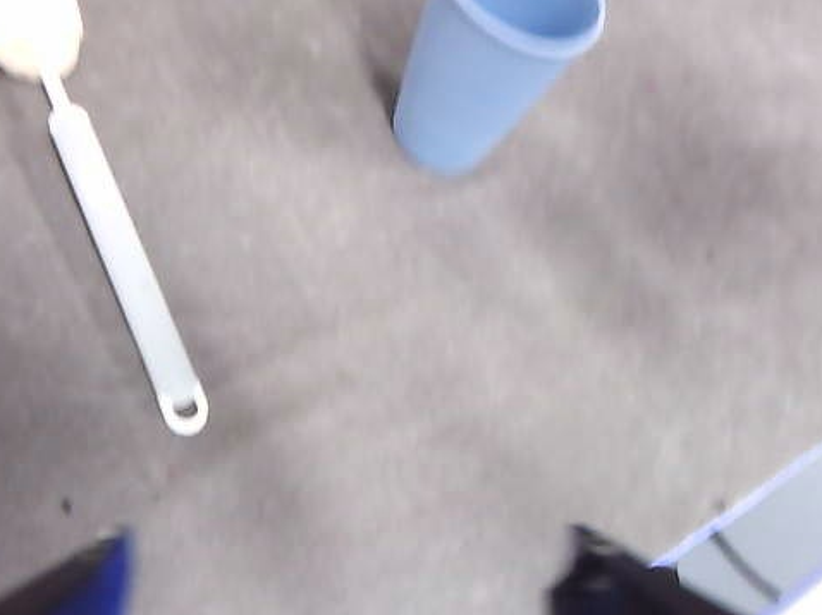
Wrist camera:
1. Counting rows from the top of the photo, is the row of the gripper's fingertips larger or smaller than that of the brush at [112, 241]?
larger
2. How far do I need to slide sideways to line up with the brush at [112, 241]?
left: 4.2 in
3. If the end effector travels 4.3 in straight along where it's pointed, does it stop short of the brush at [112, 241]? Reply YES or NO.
YES
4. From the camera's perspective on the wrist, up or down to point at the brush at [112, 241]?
up
